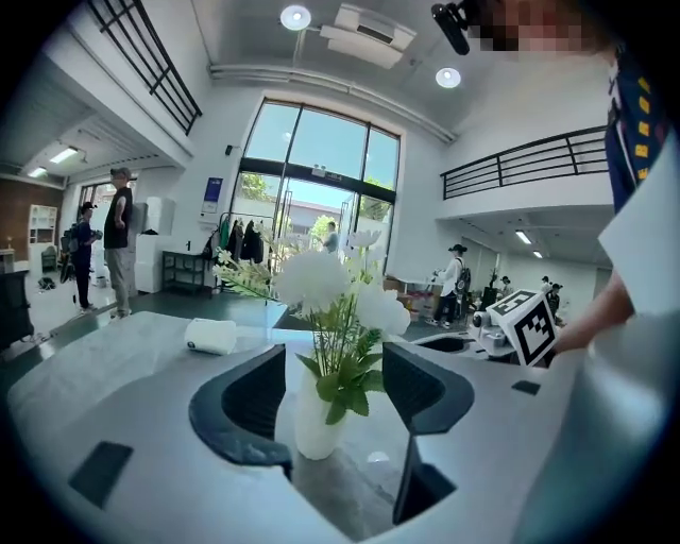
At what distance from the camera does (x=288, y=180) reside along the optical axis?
2.622 m

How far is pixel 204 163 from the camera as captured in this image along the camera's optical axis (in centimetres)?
194.9

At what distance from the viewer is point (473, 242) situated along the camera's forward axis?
3437 mm

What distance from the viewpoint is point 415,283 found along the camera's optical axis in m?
2.669

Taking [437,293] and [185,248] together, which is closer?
[185,248]

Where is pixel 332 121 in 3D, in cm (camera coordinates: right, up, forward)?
(-2.7, 301.1, 256.0)

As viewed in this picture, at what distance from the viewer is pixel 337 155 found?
2.692 metres

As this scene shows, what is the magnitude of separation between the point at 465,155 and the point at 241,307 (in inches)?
200.68

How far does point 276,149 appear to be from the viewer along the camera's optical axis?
2432 millimetres

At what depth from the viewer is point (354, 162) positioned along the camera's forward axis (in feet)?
9.107

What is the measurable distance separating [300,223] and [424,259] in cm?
264.6

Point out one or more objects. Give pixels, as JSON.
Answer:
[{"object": "slim white vase", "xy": [317, 422]}]

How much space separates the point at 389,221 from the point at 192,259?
357.8cm

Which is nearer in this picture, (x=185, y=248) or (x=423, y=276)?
(x=185, y=248)

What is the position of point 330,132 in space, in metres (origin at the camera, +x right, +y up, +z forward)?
(-0.047, 2.725, 2.594)

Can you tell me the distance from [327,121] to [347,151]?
79.5cm

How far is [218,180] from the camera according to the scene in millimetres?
2091

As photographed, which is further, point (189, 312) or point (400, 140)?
point (400, 140)
